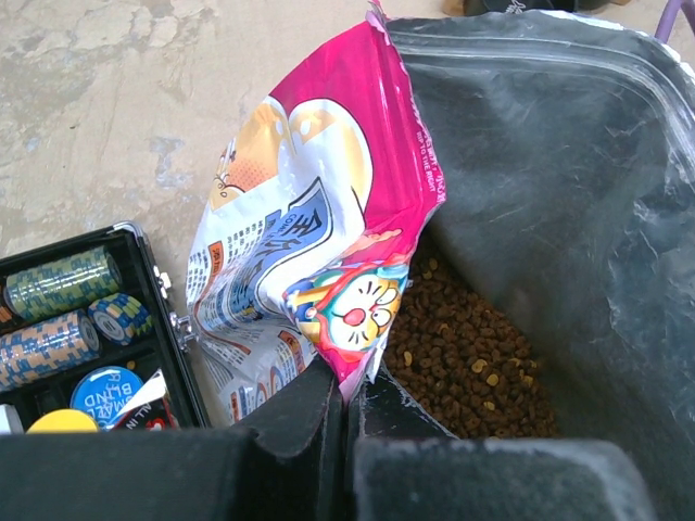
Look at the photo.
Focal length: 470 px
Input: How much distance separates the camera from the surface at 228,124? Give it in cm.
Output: 46.8 cm
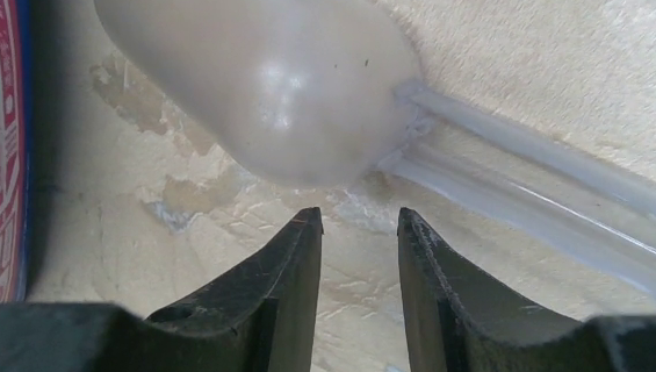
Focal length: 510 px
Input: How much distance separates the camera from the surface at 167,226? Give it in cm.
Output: 21.6 cm
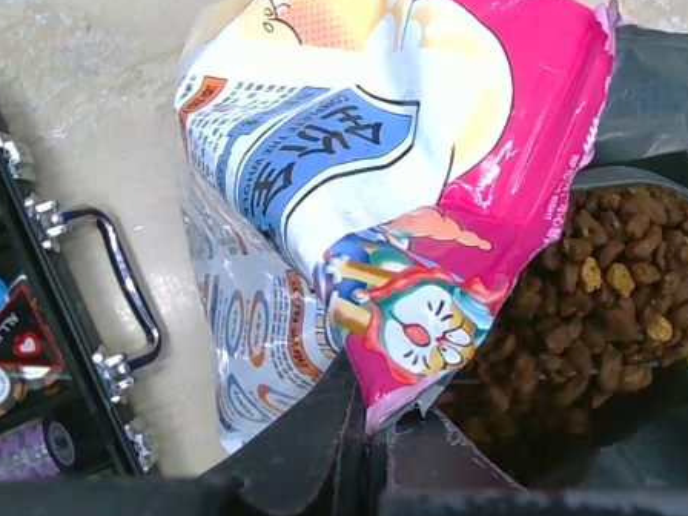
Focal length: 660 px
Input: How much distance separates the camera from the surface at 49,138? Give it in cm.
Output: 42.5 cm
